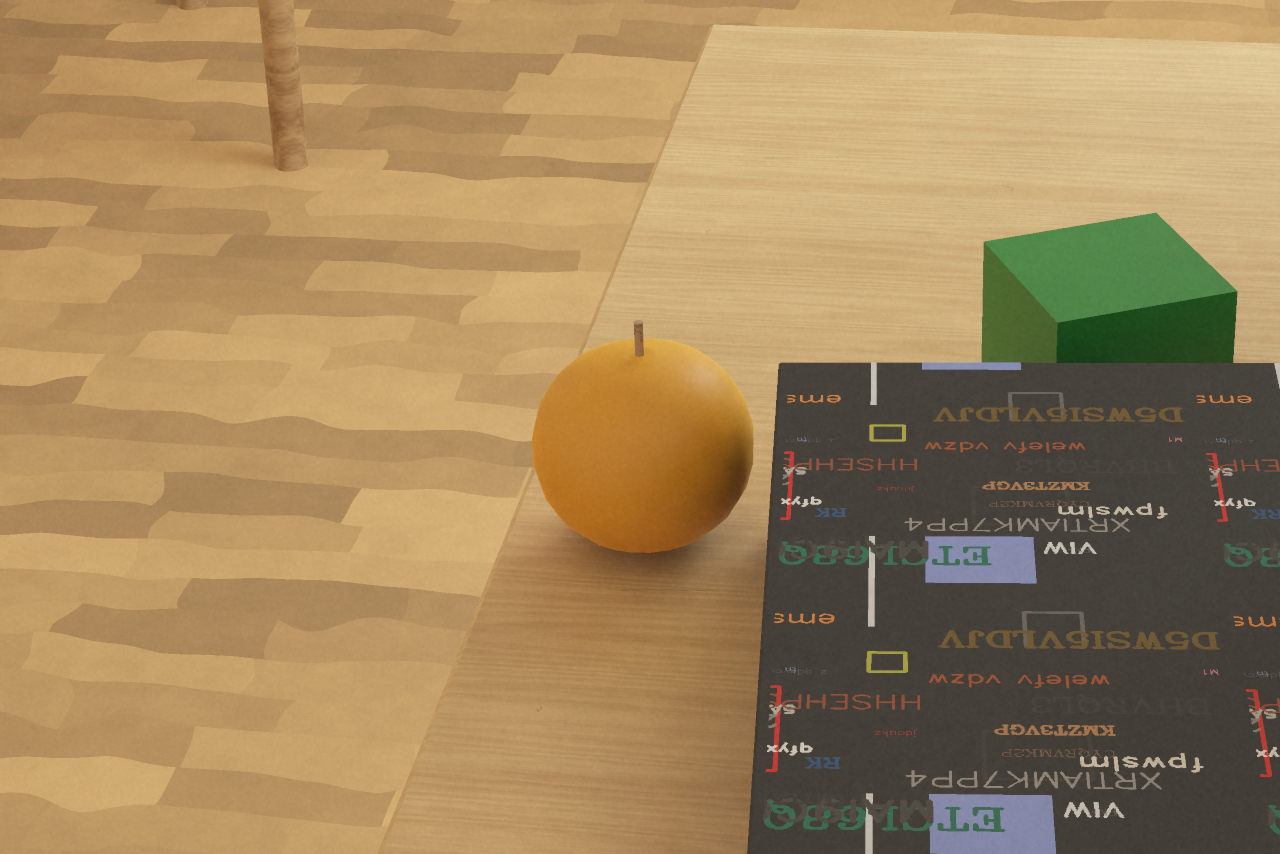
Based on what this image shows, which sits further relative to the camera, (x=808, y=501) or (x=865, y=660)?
(x=808, y=501)

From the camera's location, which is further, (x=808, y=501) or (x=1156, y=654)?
(x=808, y=501)

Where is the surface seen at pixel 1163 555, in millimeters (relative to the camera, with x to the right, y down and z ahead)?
(130, 32, 807)

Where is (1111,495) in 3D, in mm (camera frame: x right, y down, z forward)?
(121, 18, 833)

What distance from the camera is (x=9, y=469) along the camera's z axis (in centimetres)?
223.6

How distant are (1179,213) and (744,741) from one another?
34.0 centimetres

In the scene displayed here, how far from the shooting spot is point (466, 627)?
204.1 centimetres

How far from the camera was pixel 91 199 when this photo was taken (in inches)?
102.94

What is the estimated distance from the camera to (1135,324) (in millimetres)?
922

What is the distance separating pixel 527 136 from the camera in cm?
269.2

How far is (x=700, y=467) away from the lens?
35.00 inches

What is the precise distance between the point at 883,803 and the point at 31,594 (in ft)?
4.736

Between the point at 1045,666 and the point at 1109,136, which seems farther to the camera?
the point at 1109,136

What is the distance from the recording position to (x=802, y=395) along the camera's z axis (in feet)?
2.903

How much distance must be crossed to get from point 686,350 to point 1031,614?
16.1cm

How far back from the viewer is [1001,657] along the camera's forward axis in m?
0.769

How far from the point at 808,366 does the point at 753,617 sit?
0.071 m

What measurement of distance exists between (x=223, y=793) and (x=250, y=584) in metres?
0.230

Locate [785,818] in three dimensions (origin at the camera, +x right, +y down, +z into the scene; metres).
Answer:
(0.032, 0.086, 0.717)

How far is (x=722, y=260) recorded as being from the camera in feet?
3.542

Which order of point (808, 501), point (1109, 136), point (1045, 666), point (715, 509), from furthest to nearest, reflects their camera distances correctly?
point (1109, 136) > point (715, 509) > point (808, 501) > point (1045, 666)

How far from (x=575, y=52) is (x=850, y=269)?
180.0cm

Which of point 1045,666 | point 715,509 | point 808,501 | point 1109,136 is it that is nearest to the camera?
point 1045,666
